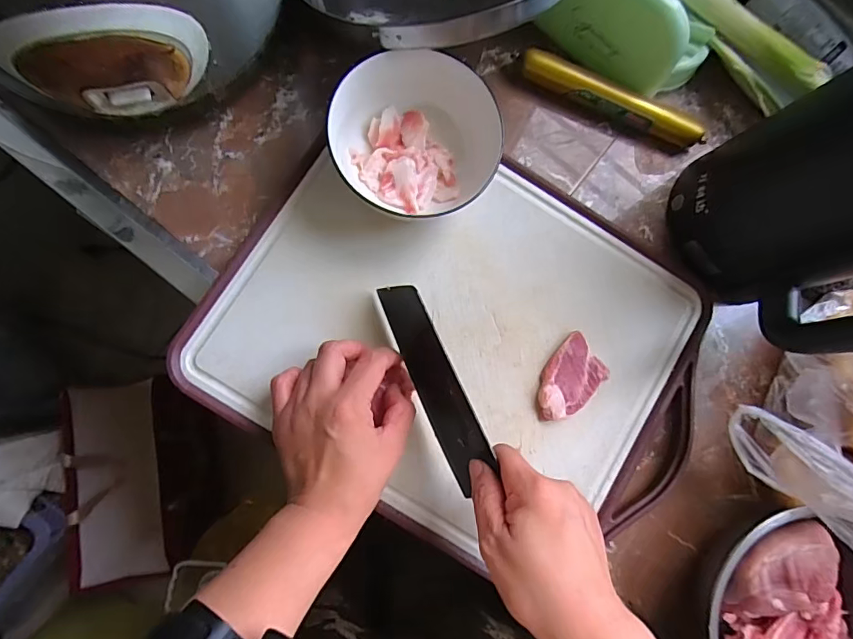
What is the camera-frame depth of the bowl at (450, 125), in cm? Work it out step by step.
Opposite edges: (326, 133), (503, 133)
Actual span across the line of sight ≈ 13.7 cm
Span in pixels = 503 - 326 = 177 px
Focal length ≈ 490 px
Distance from the camera = focal length · actual span / span in pixels = 490 · 13.7 / 177 = 37.9 cm
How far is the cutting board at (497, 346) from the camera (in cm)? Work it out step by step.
Opposite edges: (260, 231), (674, 478)
Actual span across the line of sight ≈ 39.7 cm
Span in pixels = √((674 - 260)² + (478 - 231)²) = 482 px
Distance from the camera = focal length · actual span / span in pixels = 490 · 39.7 / 482 = 40.4 cm
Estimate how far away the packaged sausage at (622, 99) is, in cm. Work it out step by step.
Opposite edges: (522, 59), (704, 142)
Actual span across the line of sight ≈ 17.8 cm
Span in pixels = √((704 - 522)² + (142 - 59)²) = 200 px
Distance from the camera = focal length · actual span / span in pixels = 490 · 17.8 / 200 = 43.6 cm
